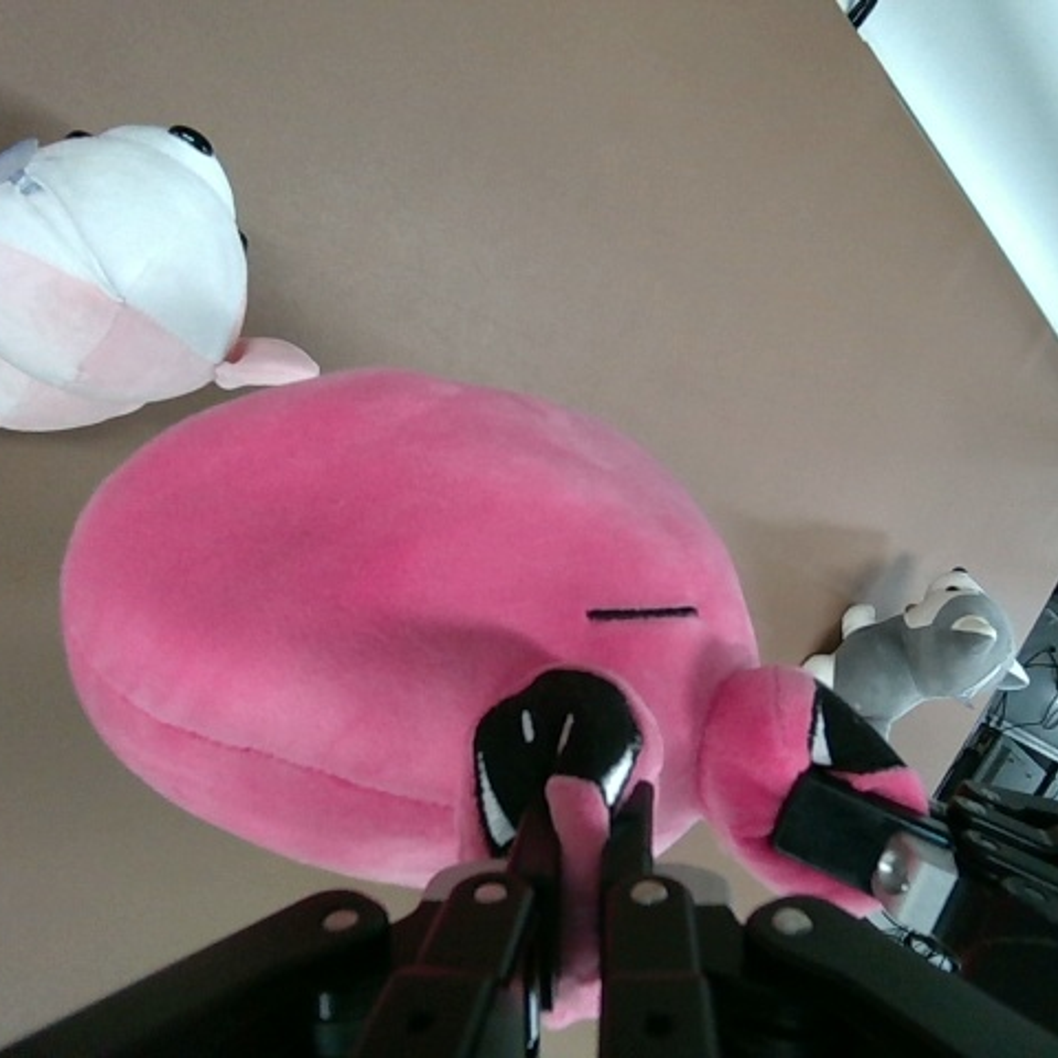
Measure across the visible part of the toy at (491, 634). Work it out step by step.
Physical size ≈ 15.9 cm
Edge pixels: (60, 607), (756, 652)
Size in pixels = √((756 − 60)² + (652 − 607)²) = 697 px
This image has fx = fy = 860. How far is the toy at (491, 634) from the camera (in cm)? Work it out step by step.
Distance = focal length × physical size ÷ size in pixels = 860 × 15.9 ÷ 697 = 19.6 cm
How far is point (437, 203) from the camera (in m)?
0.515
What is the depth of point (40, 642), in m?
0.463
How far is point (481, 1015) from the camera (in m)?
0.087
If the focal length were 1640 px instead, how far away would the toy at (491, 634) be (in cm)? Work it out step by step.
Distance = focal length × physical size ÷ size in pixels = 1640 × 15.9 ÷ 697 = 37.4 cm
